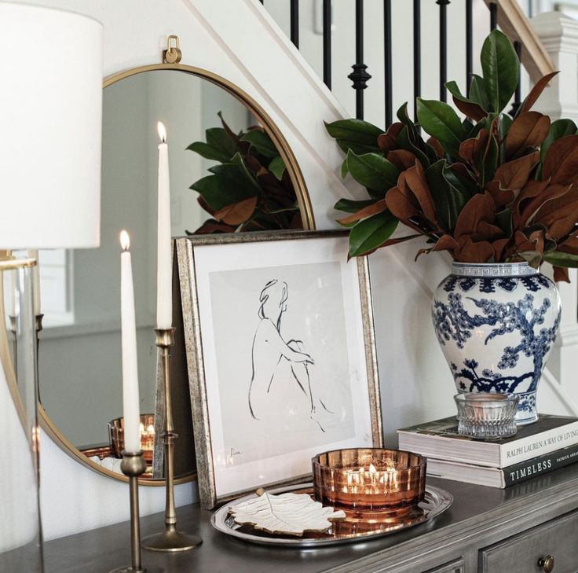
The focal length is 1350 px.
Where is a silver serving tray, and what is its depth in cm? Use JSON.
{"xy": [338, 528], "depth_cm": 194.2}
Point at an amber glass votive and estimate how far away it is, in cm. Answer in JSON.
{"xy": [369, 479], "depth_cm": 200.3}
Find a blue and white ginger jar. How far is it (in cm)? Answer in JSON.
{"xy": [498, 328], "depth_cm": 232.0}
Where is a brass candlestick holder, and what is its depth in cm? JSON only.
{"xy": [169, 438], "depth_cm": 193.7}
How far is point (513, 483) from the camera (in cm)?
218.1
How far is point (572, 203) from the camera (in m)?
2.340
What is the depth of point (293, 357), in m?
2.248
